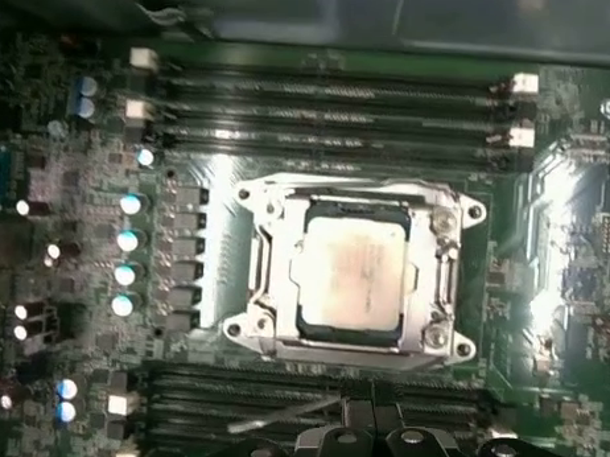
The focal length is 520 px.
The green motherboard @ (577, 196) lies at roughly 21 centimeters from the camera.
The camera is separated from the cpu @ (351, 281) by 21 centimeters.
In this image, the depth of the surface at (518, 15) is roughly 17 centimeters.
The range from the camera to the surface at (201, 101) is 22 centimeters.
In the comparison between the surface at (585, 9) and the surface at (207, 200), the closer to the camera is the surface at (585, 9).
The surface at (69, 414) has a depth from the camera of 22 centimeters.
